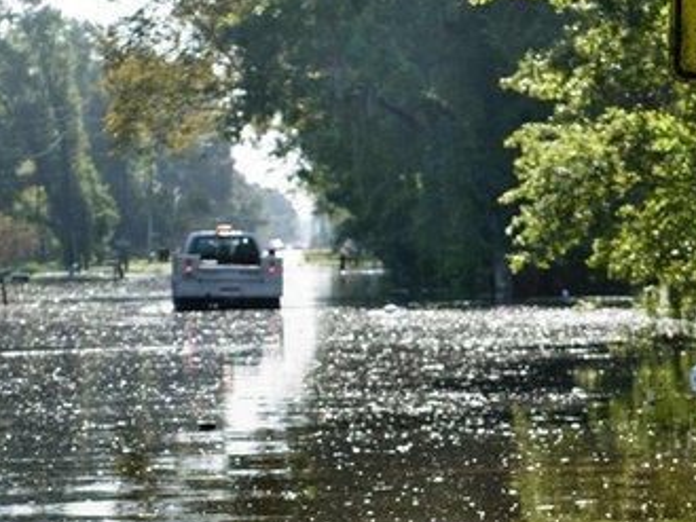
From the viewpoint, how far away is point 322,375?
35.6 meters

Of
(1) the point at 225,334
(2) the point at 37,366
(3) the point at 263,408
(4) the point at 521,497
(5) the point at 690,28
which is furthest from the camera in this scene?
(1) the point at 225,334

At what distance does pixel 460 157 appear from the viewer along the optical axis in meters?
77.8

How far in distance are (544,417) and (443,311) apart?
38728 mm

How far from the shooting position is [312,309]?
69.3 m

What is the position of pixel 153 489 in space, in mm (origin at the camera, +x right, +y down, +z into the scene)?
(-1268, 1488, 19492)

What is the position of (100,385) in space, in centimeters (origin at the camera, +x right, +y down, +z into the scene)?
(-281, 142, 3399)

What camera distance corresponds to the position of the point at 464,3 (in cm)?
7643

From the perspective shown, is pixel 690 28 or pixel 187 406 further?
pixel 187 406

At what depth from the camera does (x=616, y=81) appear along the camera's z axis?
41.4 meters

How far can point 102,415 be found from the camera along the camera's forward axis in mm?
28045

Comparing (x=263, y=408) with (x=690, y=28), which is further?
(x=263, y=408)

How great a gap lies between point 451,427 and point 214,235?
47.7m

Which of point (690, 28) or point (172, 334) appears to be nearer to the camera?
point (690, 28)

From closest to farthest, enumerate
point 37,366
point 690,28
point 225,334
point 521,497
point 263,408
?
point 690,28, point 521,497, point 263,408, point 37,366, point 225,334

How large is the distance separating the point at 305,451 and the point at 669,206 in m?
18.4

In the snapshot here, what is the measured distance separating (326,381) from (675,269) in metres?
8.74

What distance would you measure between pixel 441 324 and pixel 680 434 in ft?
104

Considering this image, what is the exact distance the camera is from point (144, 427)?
1018 inches

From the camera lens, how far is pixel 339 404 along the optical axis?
2910 centimetres

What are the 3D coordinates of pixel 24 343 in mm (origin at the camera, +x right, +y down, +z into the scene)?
(-5390, 1373, 49871)

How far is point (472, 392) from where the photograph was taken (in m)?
31.2

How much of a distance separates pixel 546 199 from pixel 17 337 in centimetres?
1473
